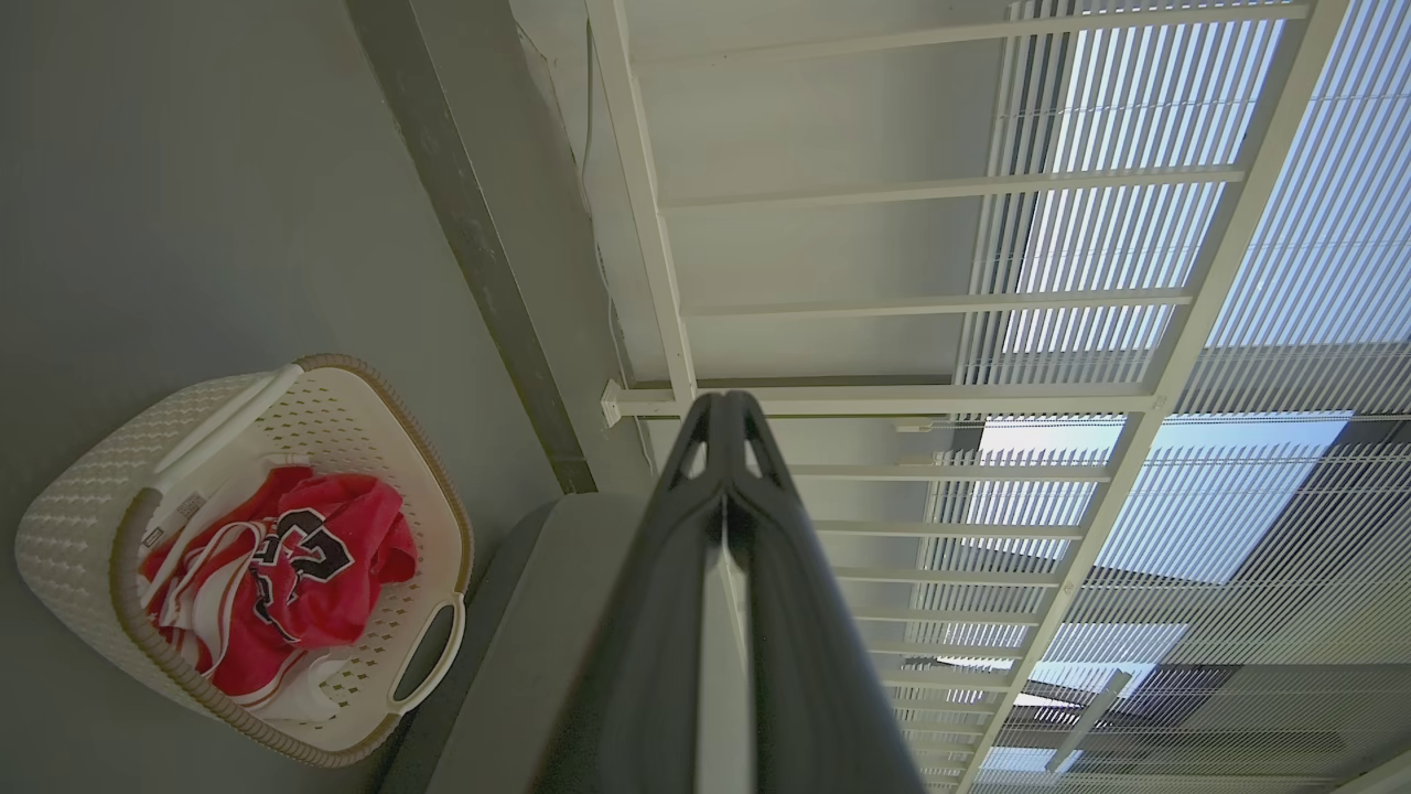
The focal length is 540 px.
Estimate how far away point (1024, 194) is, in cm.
80.9
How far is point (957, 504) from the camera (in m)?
1.21
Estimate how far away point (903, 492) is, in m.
1.24
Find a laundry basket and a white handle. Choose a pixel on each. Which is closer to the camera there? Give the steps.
Laundry basket: pixel (315, 409), depth ≈ 43.7 cm
White handle: pixel (243, 409), depth ≈ 31.9 cm
Comparison: 31.9 < 43.7
Closer to the camera: white handle
